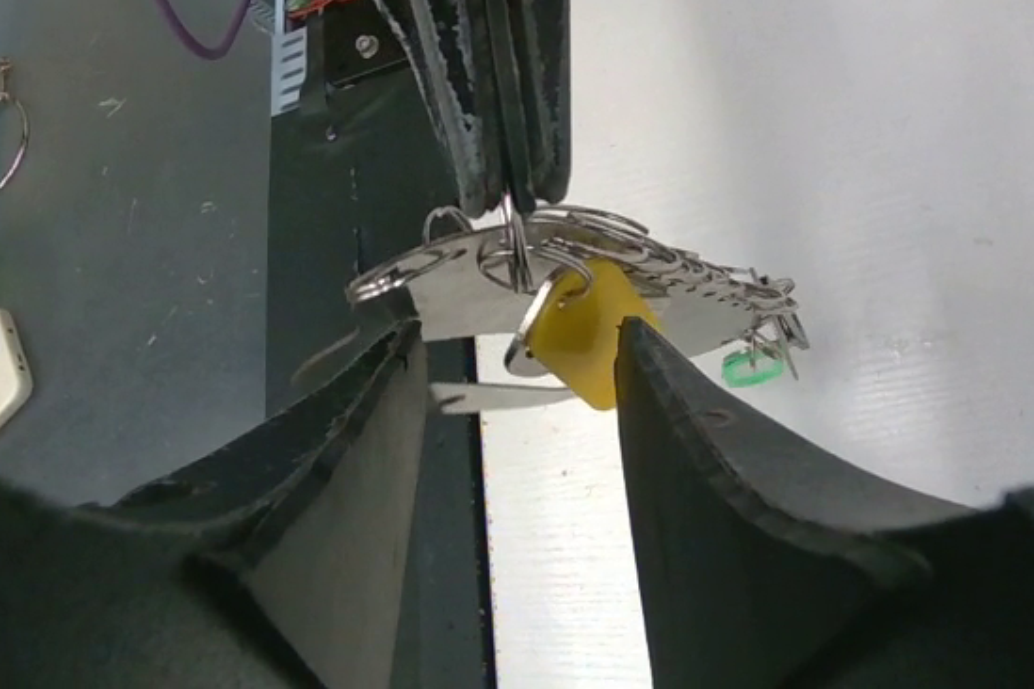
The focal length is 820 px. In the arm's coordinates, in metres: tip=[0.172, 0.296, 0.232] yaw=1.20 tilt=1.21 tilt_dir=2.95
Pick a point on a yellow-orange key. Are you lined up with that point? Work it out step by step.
Yellow-orange key: pixel (573, 336)
Where the gripper would land if it went straight down: (752, 420)
Error right in the picture ≈ 0.008 m, after correcting for the viewing angle (in raw pixels, the point is left of the landing spot)
Error up in the picture ≈ 0.001 m
Picture right, in the arm's axes = (cos(yaw), sin(yaw)) = (cos(1.20), sin(1.20)) = (0.362, 0.932)
Picture up, in the arm's axes = (-sin(yaw), cos(yaw)) = (-0.932, 0.362)
Move = error right × picture right + error up × picture up = 0.008 × (0.362, 0.932) + 0.001 × (-0.932, 0.362) = (0.002, 0.008) m
New position = tip + move = (0.172, 0.296) + (0.002, 0.008) = (0.174, 0.304) m
Length of the move = √(0.002² + 0.008²) = 0.008 m
Lined up (within 0.02 m)? 0.008 < 0.02, so yes
